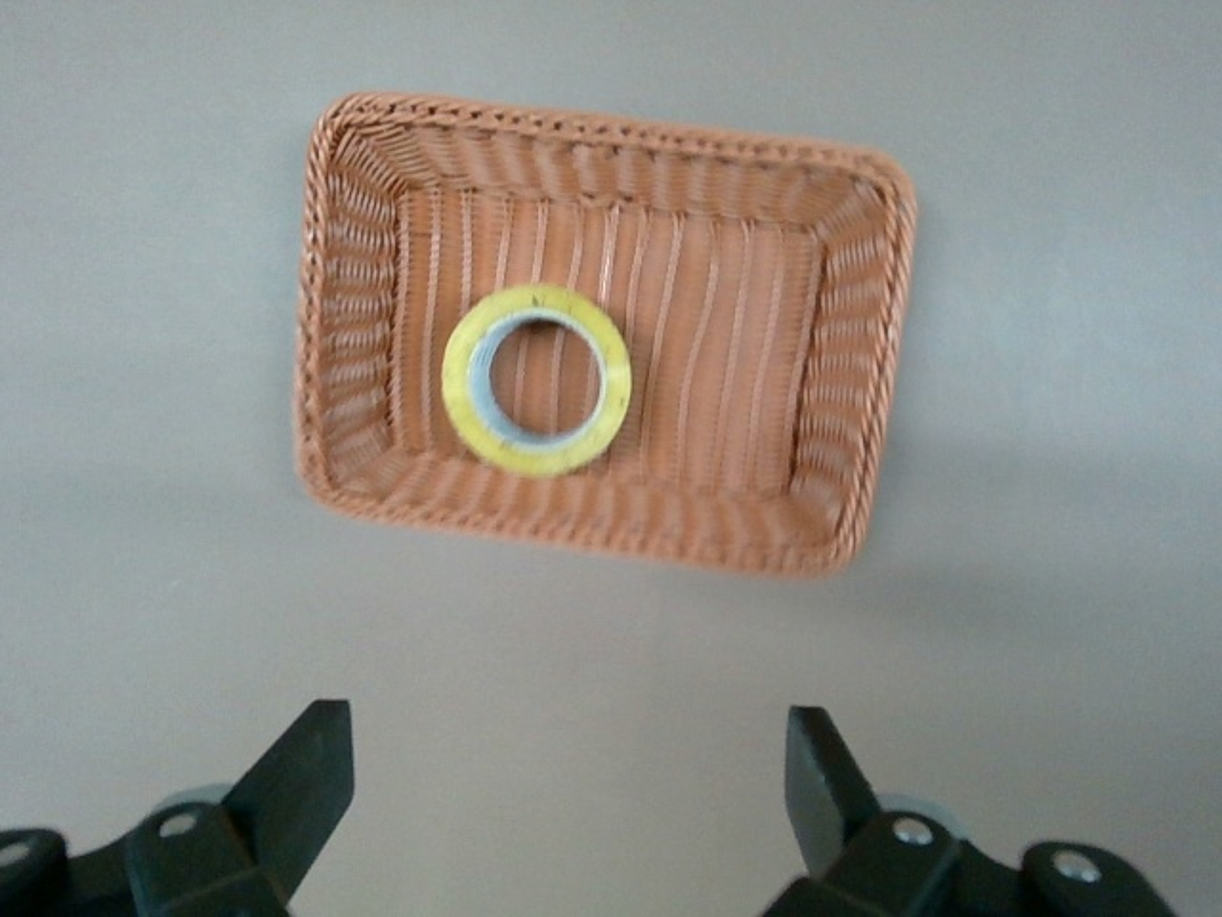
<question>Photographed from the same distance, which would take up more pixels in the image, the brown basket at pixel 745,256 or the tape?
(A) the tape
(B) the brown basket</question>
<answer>B</answer>
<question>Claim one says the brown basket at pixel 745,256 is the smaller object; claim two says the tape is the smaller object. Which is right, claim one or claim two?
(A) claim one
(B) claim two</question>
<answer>B</answer>
